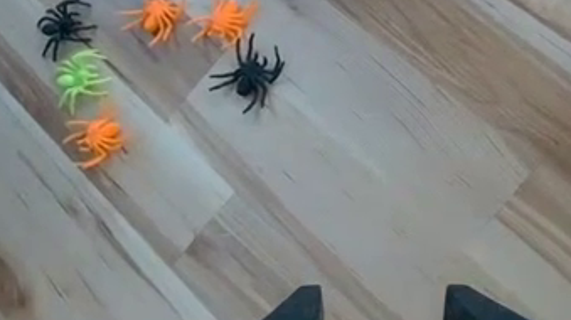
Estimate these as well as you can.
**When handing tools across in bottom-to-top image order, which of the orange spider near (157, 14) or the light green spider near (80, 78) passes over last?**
the orange spider

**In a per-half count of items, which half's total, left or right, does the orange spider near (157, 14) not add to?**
right

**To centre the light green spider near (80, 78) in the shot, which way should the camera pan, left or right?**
left

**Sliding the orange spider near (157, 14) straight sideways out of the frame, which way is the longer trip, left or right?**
right

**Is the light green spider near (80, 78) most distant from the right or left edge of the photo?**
right

